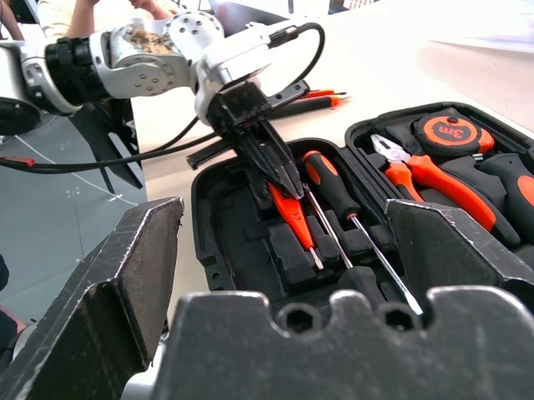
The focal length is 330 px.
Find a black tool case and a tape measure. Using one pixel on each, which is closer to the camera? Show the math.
Black tool case: at (442, 253), depth: about 7.3 cm
Tape measure: at (445, 133), depth: about 30.1 cm
Comparison: 7.3 < 30.1
Closer: black tool case
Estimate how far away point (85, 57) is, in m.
0.287
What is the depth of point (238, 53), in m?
0.228
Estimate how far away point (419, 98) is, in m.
0.398
